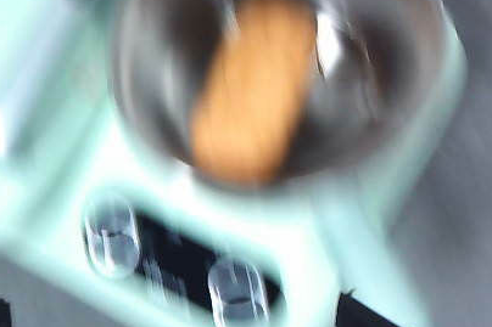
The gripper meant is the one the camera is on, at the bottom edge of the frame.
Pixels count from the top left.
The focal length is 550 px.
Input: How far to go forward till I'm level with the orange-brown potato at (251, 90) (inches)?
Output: 5.9
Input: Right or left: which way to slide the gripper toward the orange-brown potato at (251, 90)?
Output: right
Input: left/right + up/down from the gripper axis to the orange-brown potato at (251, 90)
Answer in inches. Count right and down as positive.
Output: [1.4, -0.8]
